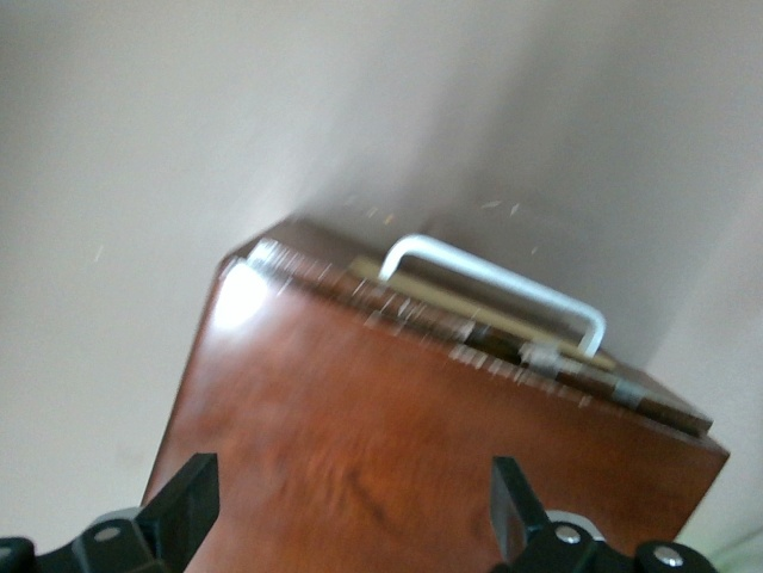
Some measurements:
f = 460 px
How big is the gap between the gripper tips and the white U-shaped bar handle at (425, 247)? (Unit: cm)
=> 31.6
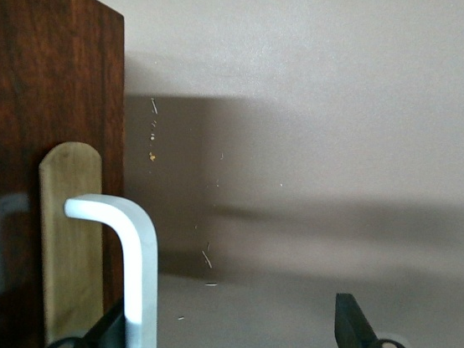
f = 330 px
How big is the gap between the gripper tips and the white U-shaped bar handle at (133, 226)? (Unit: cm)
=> 7.3
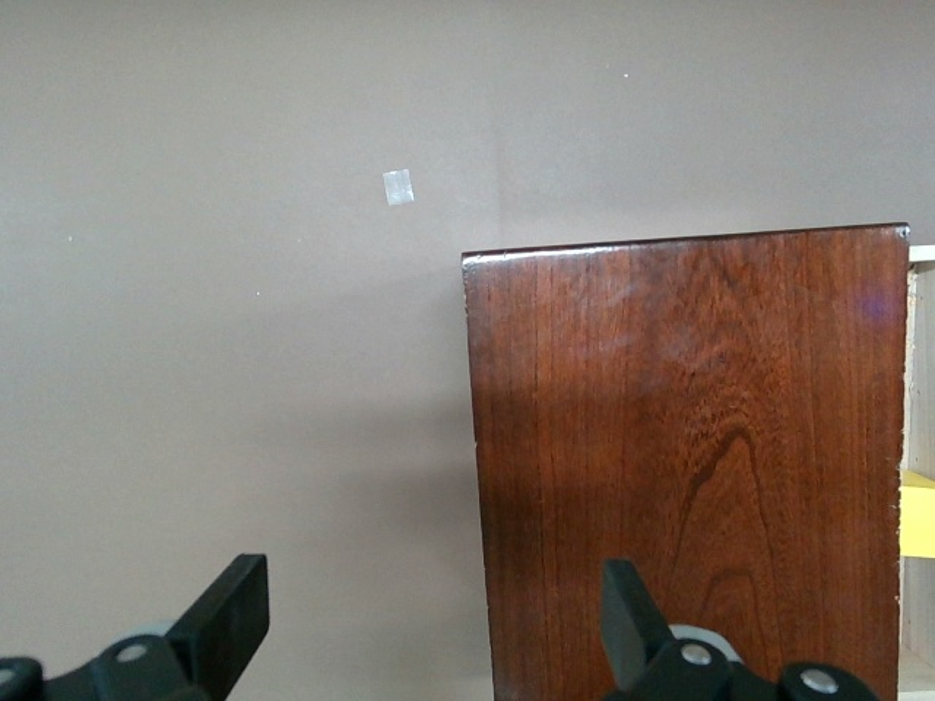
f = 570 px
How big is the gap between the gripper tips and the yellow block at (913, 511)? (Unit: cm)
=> 37.3
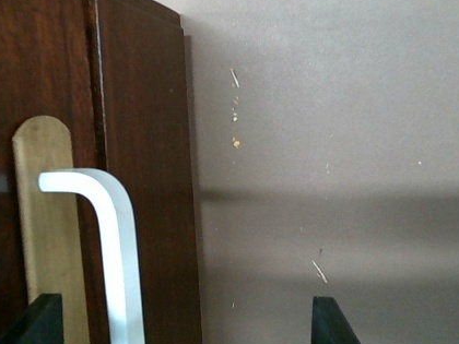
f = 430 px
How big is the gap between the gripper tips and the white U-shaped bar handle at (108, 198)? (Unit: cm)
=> 5.5
